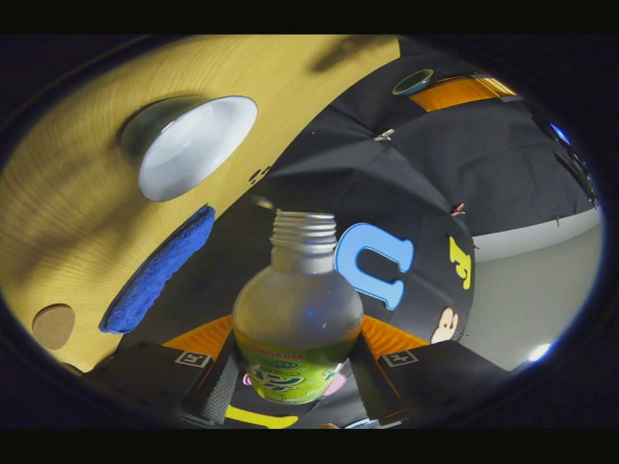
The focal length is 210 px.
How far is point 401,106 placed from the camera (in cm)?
56.8

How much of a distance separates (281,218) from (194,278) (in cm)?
47.1

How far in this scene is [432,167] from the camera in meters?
0.578

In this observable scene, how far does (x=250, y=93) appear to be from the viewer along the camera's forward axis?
188 mm

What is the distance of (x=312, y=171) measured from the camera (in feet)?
1.941

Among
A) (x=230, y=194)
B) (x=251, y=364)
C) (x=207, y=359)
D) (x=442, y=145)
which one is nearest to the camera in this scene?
(x=207, y=359)

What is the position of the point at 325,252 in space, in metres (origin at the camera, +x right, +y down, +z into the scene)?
(0.007, 0.010, 0.088)

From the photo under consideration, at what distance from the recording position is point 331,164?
59.3 cm

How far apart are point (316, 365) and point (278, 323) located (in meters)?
0.033

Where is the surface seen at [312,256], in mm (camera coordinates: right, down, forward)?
(1, 12, 86)

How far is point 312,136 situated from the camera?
58.3 cm

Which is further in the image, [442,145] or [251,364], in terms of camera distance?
[442,145]

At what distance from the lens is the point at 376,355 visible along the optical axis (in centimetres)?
7.3

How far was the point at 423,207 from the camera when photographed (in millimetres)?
606

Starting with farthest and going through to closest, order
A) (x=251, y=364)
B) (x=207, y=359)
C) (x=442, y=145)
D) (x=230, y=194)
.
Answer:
(x=442, y=145), (x=230, y=194), (x=251, y=364), (x=207, y=359)

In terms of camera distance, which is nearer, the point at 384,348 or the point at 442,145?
the point at 384,348

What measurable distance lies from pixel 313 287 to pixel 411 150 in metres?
0.690

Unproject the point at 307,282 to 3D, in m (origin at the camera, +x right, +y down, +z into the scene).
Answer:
(-0.001, 0.024, 0.085)

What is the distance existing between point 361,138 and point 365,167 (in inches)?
4.52

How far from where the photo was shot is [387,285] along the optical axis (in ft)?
1.928

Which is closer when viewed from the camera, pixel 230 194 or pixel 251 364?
pixel 251 364

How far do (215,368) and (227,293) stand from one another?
43.6 centimetres

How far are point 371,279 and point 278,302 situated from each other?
55.3 centimetres
